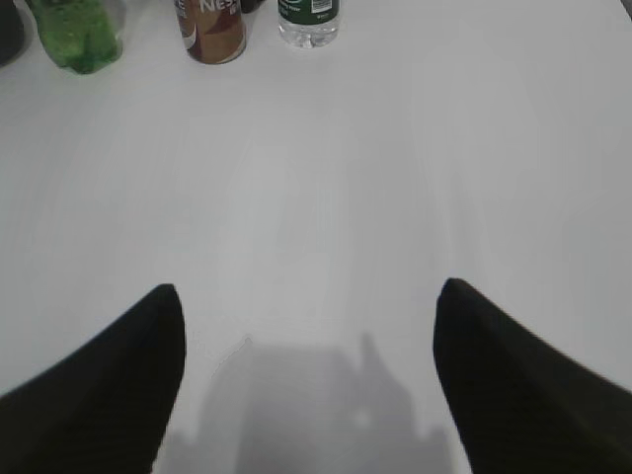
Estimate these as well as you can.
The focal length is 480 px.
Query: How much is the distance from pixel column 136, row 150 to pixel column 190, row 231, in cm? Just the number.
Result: 8.8
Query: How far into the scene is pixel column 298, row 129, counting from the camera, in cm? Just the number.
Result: 37.2
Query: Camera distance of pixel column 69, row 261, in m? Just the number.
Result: 0.308
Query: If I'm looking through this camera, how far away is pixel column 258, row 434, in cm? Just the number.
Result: 24.9
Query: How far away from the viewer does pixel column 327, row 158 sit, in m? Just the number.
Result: 0.354
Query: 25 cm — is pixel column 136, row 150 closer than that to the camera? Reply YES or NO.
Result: NO
